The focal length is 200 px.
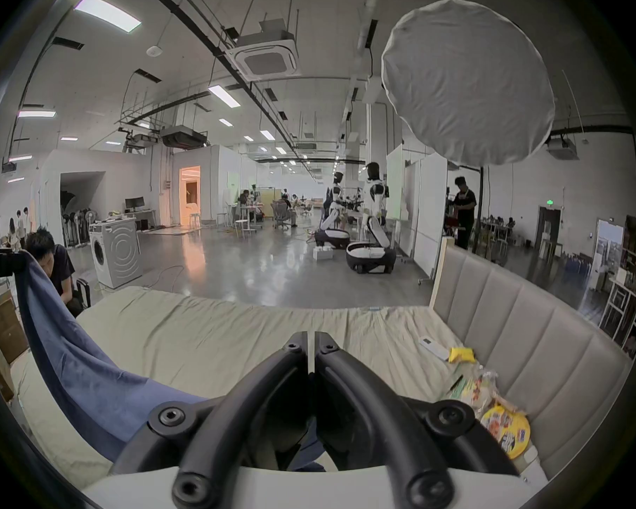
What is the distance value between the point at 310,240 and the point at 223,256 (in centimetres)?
214.2

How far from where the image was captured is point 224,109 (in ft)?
17.11

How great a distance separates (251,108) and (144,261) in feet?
19.06

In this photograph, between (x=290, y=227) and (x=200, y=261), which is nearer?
(x=200, y=261)

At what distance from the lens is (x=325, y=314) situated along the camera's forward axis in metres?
0.94

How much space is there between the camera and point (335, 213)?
395.3 centimetres

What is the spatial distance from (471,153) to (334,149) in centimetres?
698.2

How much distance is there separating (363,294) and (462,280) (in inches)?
61.00

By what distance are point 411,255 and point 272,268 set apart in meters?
2.39

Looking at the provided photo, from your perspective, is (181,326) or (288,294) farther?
(288,294)

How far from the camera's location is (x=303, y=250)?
399.8cm

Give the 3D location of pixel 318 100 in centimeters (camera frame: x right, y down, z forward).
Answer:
(4.1, -533.3, 557.6)

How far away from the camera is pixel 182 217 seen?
615.5 cm

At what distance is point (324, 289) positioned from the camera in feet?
7.66

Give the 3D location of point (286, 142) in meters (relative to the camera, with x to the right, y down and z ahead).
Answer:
(-1.138, -4.127, 6.582)

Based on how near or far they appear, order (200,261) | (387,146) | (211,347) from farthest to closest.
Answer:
(387,146) → (200,261) → (211,347)

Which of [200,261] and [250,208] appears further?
[250,208]

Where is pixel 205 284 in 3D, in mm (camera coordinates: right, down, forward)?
(-1426, 391, 2271)

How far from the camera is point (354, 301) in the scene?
6.698ft

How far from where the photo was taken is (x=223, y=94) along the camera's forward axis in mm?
3048

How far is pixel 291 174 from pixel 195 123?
13.560 feet

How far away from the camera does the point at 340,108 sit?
19.221 feet

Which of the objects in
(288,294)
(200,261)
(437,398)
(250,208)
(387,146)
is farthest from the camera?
(250,208)
